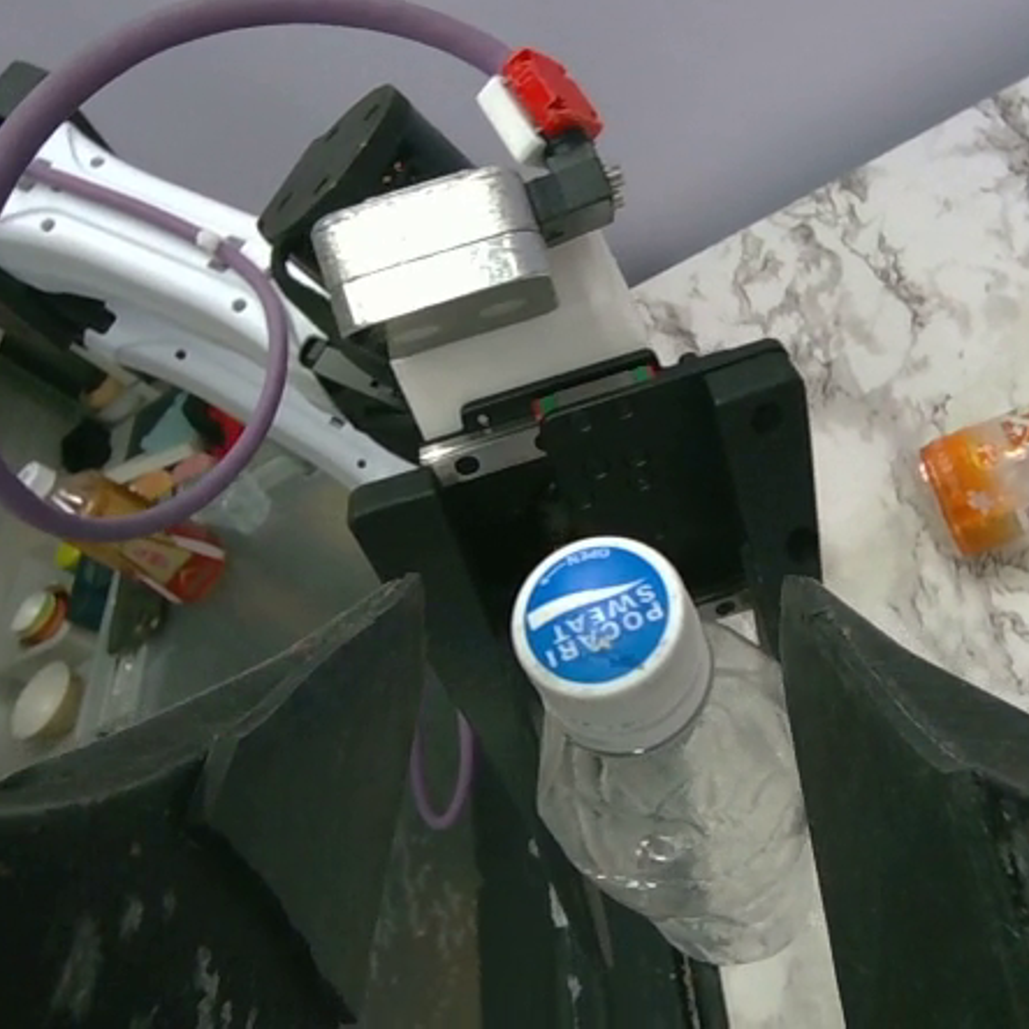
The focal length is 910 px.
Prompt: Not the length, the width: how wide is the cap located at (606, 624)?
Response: 28 millimetres

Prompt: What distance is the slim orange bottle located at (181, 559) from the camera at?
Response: 841 millimetres

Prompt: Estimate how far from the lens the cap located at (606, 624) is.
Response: 146 millimetres

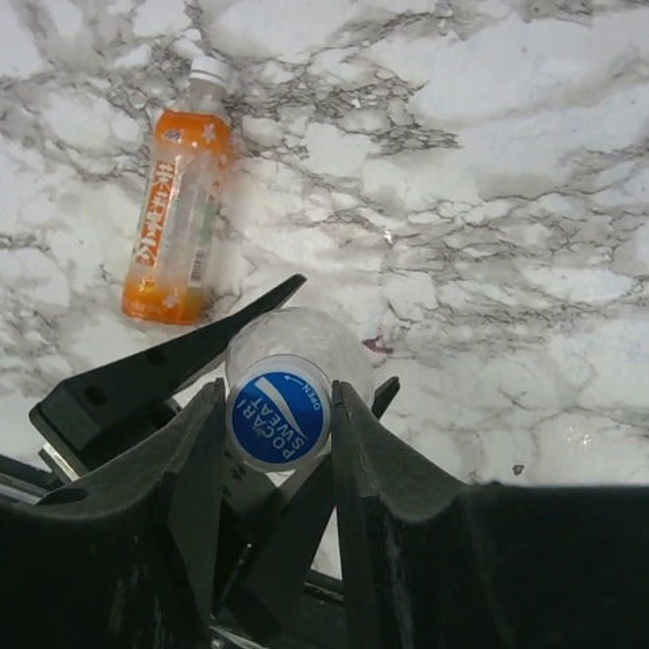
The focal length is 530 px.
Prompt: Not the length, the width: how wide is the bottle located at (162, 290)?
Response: 56 millimetres

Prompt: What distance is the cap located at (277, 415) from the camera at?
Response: 144 millimetres

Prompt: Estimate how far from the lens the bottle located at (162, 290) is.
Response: 427 millimetres

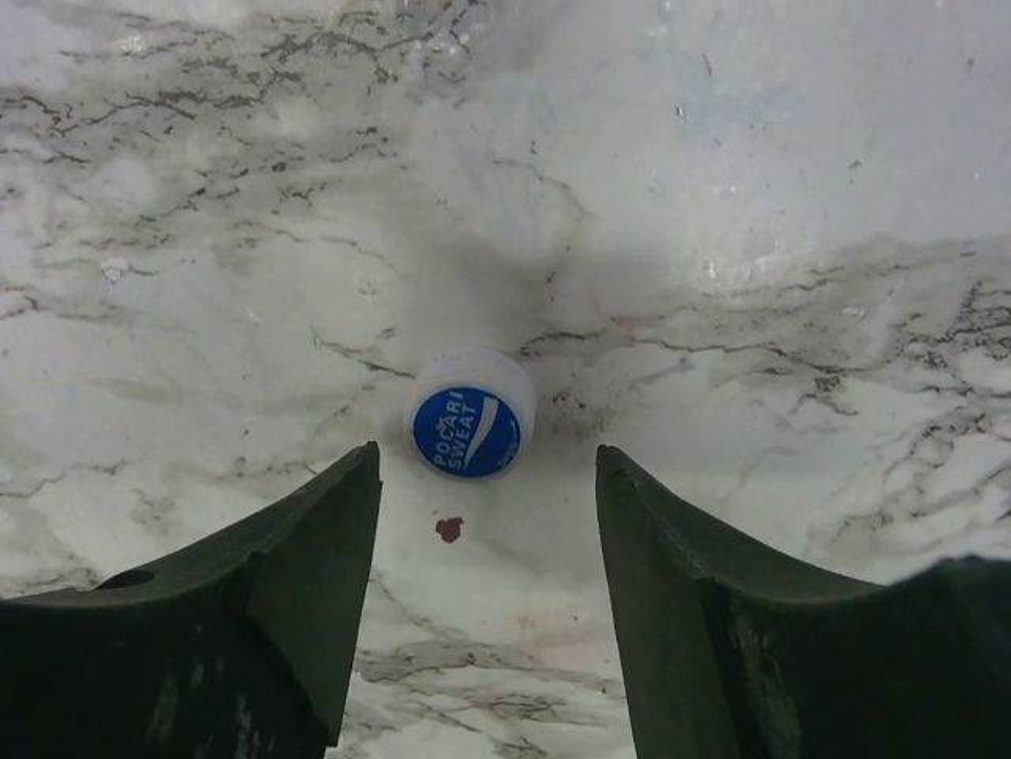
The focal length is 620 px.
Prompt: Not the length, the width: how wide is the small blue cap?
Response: 25 millimetres

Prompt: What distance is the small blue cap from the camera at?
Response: 141 millimetres

